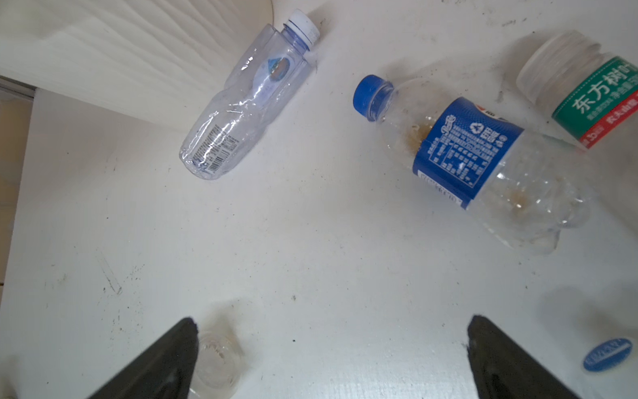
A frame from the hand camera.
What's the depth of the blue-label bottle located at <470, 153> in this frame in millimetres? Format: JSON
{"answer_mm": 152}
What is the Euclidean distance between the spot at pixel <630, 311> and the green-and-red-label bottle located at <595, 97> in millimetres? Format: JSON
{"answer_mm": 119}
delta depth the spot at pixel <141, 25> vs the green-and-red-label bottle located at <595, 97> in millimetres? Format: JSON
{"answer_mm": 70}
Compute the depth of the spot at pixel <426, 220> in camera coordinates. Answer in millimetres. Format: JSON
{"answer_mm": 215}
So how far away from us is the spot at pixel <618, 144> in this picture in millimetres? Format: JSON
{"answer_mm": 136}
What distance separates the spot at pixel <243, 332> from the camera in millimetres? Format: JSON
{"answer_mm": 279}
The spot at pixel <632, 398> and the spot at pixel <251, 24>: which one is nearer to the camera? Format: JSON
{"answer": "spot at pixel <632, 398>"}
